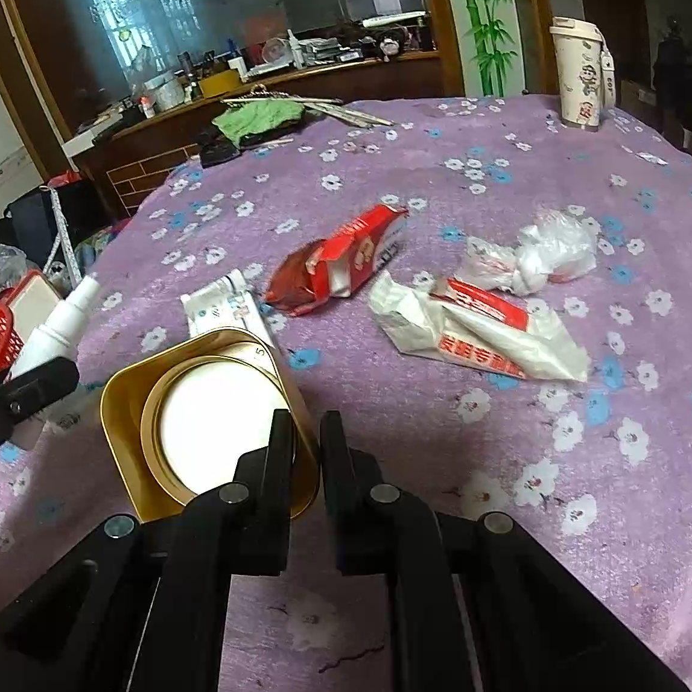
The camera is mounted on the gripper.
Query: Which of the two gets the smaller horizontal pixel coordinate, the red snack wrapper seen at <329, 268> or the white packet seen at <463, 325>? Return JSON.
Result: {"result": "the red snack wrapper"}
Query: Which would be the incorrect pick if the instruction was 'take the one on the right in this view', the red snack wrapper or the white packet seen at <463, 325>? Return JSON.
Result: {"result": "the red snack wrapper"}
